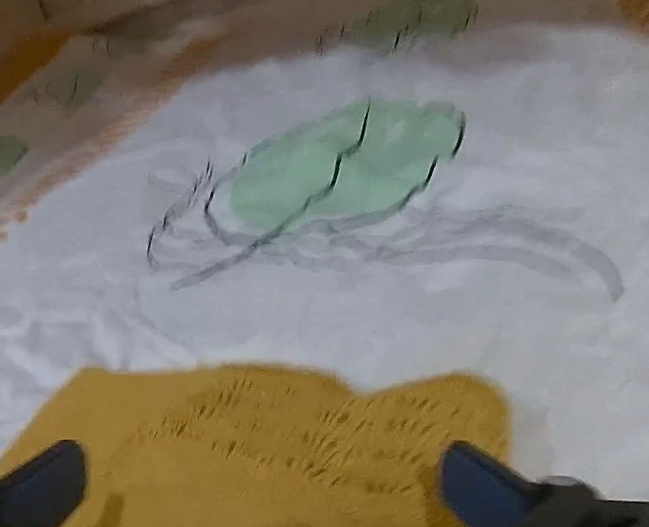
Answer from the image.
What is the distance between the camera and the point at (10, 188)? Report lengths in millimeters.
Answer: Around 763 millimeters.
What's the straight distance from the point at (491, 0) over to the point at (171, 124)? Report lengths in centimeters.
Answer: Somewhere around 61.3 centimeters.
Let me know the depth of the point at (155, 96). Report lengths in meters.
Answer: Around 0.945 meters.
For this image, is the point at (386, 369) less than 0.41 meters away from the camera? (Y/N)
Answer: Y.
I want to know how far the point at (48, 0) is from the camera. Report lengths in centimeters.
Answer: Depth: 129.1 centimeters.
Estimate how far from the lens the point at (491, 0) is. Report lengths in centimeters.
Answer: Roughly 91.7 centimeters from the viewpoint.
